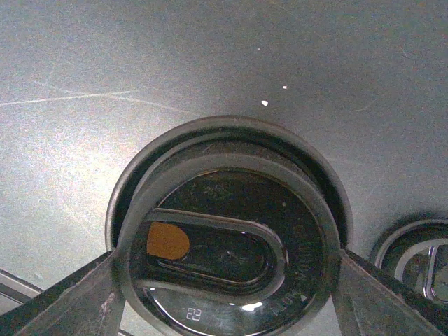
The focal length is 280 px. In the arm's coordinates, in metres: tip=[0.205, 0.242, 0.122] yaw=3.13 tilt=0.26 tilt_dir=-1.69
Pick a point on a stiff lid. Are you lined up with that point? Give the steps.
Stiff lid: pixel (227, 239)
Spot straight below the gripper: (229, 264)
Offset right in the image ≈ 0.000 m
Offset up in the image ≈ 0.011 m
Image right, in the arm's axes = (cos(yaw), sin(yaw)) = (cos(3.13), sin(3.13)) = (-1.000, 0.012)
Image up, in the arm's axes = (-sin(yaw), cos(yaw)) = (-0.012, -1.000)
Move = offset right · image right + offset up · image up = 0.000 · (-1.000, 0.012) + 0.011 · (-0.012, -1.000) = (0.000, -0.011) m
New position = tip + move = (0.205, 0.242) + (0.000, -0.011) = (0.205, 0.231) m
Distance to move = √(0.000² + (-0.011)²) = 0.011 m
Lined up (within 0.02 m)? 0.011 < 0.02, so yes
